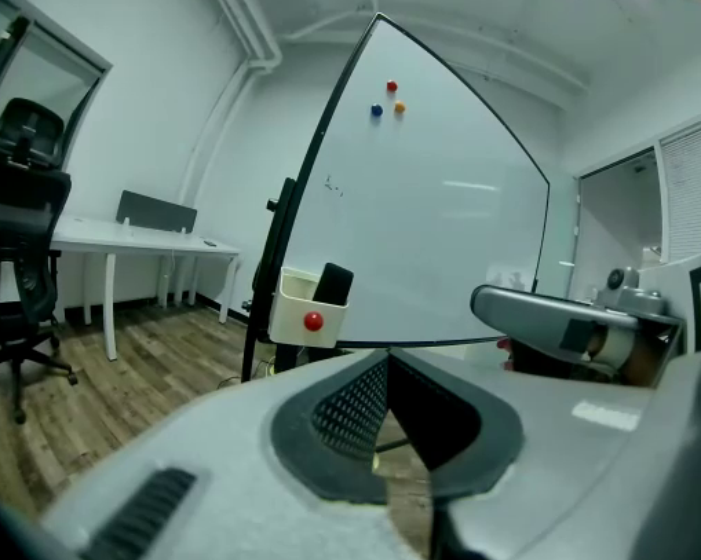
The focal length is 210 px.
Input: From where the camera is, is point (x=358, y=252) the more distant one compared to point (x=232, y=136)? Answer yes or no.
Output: No.
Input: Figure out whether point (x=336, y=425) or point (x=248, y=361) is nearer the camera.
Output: Point (x=336, y=425).
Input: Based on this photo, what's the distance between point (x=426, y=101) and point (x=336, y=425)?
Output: 26.6 inches.
